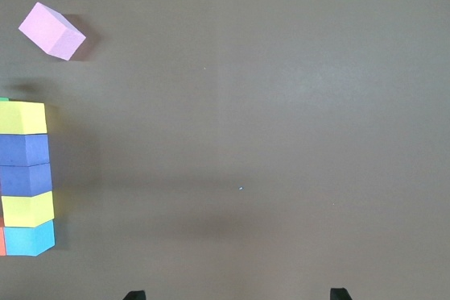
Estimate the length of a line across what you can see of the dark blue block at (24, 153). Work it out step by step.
True size ~ 5.8 cm
Edges: (24, 135), (24, 165)
Size in pixels = 165 - 135 = 30 px
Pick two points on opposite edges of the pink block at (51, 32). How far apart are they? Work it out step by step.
True size ~ 6.8 cm
Edges: (40, 47), (63, 17)
Size in pixels = sqrt((63 - 40)**2 + (47 - 17)**2) = 38 px
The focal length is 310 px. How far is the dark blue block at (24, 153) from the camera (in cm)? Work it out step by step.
Distance = focal length * true size / size in pixels = 310 * 5.8 / 30 = 59.9 cm
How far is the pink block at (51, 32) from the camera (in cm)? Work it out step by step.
Distance = focal length * true size / size in pixels = 310 * 6.8 / 38 = 55.5 cm
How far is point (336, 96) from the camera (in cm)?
60.9
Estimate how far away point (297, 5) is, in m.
0.578
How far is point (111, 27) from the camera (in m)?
0.595
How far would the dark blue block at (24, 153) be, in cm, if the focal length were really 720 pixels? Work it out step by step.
Distance = focal length * true size / size in pixels = 720 * 5.8 / 30 = 139.2 cm
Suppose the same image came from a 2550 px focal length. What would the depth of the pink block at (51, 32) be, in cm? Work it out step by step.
Distance = focal length * true size / size in pixels = 2550 * 6.8 / 38 = 456.3 cm
